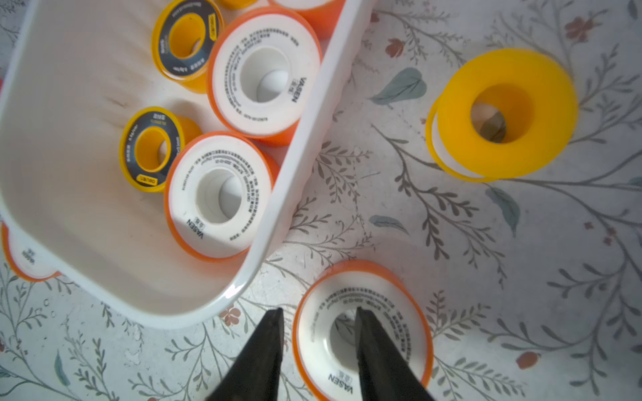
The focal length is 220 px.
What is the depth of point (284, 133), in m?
0.130
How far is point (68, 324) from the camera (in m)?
0.187
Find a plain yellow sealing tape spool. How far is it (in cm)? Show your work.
Position in the image: (513, 80)
Edge pixels: (490, 52), (510, 177)
Apparent size = sqrt((510 - 490)^2 + (177 - 52)^2) = 127 px
Physical size: about 5.7 cm
Depth = focal length * physical size / apparent size = 220 * 5.7 / 127 = 9.9 cm
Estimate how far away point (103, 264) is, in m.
0.127
